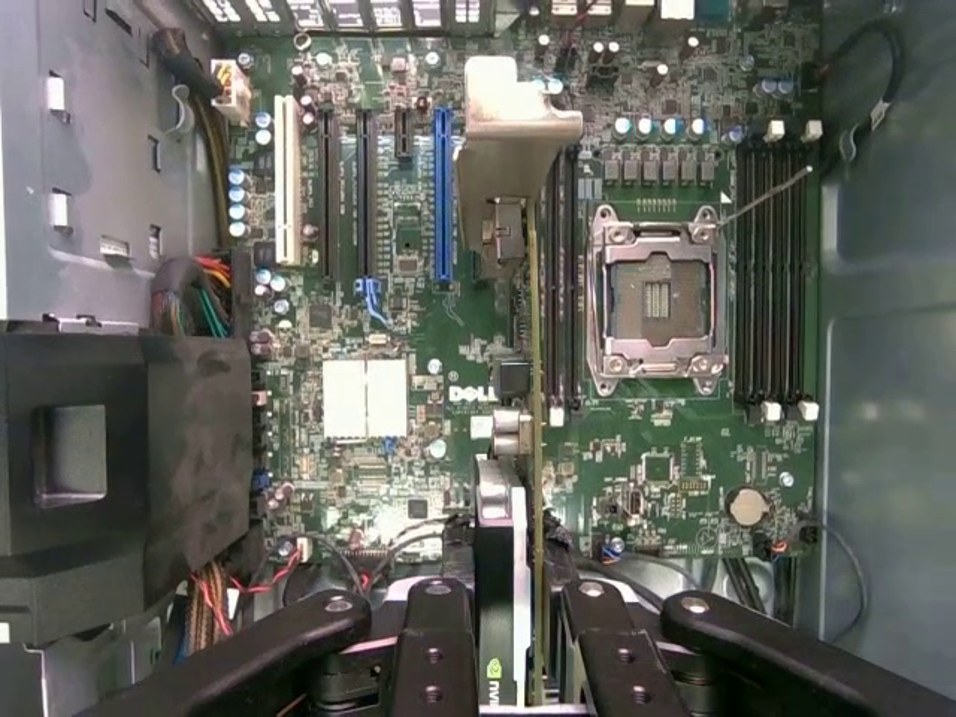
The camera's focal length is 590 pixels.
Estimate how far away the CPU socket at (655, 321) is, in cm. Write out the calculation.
True span ~ 8.4 cm
Edges: (654, 222), (657, 377)
Span in pixels = sqrt((657 - 654)**2 + (377 - 222)**2) = 155 px
Distance = focal length * true span / span in pixels = 590 * 8.4 / 155 = 32.0 cm
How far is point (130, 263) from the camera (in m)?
0.238
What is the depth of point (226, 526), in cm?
27.0
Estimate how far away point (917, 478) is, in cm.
25.1
